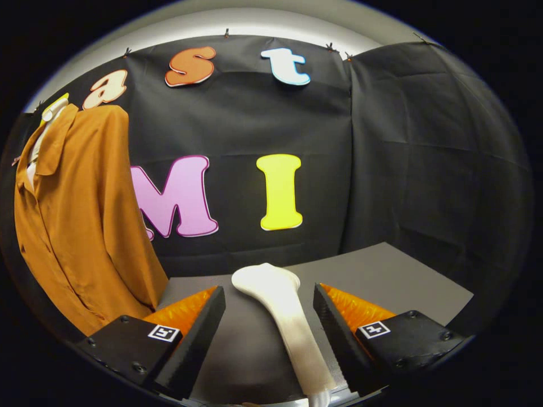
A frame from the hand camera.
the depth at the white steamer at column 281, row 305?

It's roughly 183 mm from the lens.

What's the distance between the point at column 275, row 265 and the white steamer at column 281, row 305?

About 620 mm apart.

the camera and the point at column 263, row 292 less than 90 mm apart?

nope

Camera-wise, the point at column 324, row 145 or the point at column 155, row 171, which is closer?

Closer: the point at column 155, row 171

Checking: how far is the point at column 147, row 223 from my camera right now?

570 mm, roughly.

